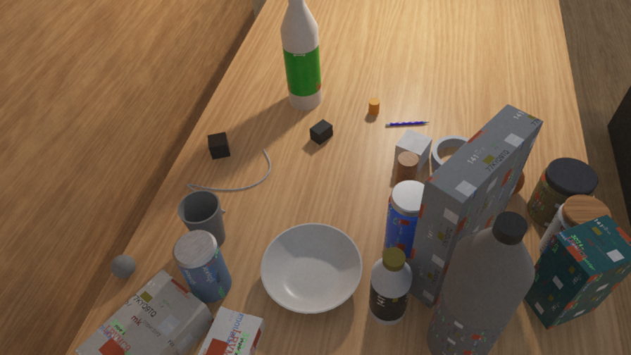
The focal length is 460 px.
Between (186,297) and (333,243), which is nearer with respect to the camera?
(186,297)

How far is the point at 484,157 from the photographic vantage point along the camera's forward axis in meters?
0.560

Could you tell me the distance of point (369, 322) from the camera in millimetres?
722

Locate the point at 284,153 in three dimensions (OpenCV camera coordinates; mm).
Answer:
(-64, -51, 965)

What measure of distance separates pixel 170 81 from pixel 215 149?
0.368m

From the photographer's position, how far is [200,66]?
1.354 metres

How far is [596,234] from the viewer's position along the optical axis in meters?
0.610

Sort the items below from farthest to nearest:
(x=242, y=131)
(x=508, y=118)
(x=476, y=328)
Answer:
(x=242, y=131)
(x=508, y=118)
(x=476, y=328)

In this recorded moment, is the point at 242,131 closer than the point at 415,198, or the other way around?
the point at 415,198

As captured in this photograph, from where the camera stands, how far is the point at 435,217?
1.878ft

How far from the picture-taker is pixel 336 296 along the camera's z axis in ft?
2.420

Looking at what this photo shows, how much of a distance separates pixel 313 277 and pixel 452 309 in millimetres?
274

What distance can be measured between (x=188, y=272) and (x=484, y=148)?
0.444 metres

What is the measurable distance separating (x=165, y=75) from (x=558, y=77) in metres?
0.945

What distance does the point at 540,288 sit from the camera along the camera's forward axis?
681mm

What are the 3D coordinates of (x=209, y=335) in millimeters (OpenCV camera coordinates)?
(-158, 236, 693)

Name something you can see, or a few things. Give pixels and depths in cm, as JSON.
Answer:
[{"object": "block", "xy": [218, 145], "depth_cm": 93.8}, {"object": "ball", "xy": [122, 266], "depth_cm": 77.1}, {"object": "bottle", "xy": [482, 288], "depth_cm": 49.1}]

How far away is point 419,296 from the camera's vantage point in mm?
732
